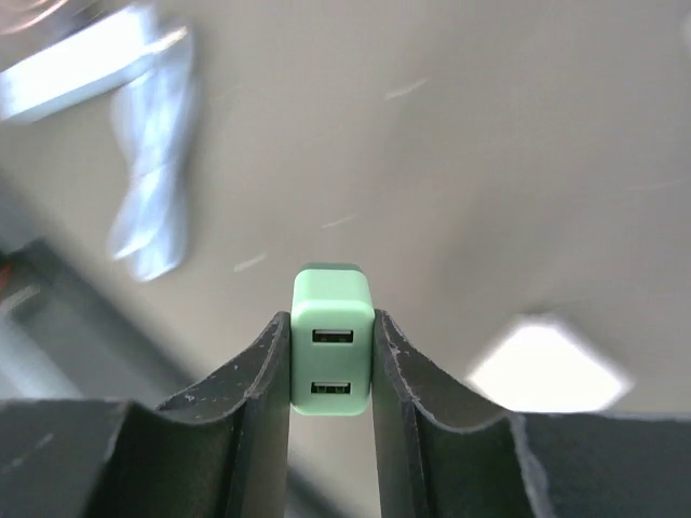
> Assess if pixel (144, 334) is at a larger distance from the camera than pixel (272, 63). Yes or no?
Yes.
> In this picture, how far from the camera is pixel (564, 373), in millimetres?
252 millimetres.
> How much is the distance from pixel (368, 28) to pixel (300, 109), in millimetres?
76 millimetres.
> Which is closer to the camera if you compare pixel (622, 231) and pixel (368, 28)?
Pixel (622, 231).
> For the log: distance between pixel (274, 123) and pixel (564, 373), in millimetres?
274 millimetres.
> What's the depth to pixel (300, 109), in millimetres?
329 millimetres.
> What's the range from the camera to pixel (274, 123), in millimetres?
339 millimetres.
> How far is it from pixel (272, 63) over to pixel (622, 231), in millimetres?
278 millimetres.
